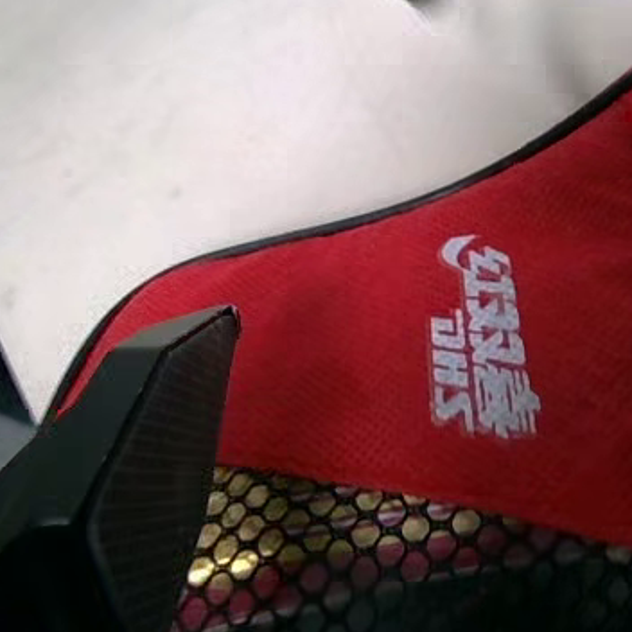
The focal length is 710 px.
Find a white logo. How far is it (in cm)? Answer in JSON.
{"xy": [480, 381], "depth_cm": 11.2}
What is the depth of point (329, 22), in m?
0.185
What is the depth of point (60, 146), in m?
0.194
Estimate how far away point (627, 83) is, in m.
0.142
